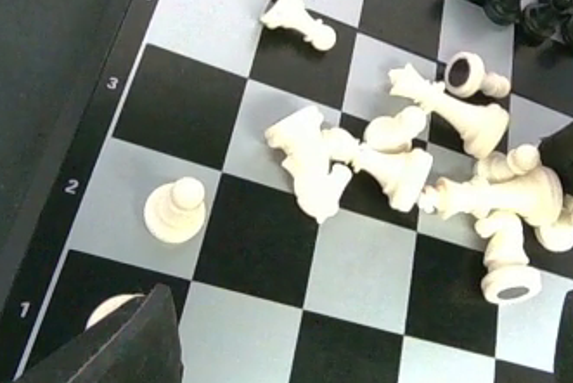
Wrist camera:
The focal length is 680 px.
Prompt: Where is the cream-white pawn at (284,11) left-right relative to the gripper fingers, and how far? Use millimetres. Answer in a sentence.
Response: The side-to-side move that centers the gripper on the cream-white pawn at (284,11) is 28 millimeters to the left.

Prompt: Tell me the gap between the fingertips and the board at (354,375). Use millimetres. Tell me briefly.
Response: Distance from the fingertips to the board at (354,375): 98 millimeters.

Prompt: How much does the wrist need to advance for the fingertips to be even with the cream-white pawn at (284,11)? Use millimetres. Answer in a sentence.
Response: Depth-wise, along the approach, the cream-white pawn at (284,11) lies in front of the fingers by 131 millimeters.

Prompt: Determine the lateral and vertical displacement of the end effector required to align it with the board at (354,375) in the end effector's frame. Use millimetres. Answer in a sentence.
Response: The in-plane displacement from the gripper axis to the board at (354,375) amounts to 5 millimeters to the left and 76 millimeters down.

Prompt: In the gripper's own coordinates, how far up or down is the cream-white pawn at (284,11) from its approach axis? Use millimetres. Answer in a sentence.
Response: In the wrist camera image, the vertical offset of the cream-white pawn at (284,11) from the gripper's pointing line is 5 millimeters up.

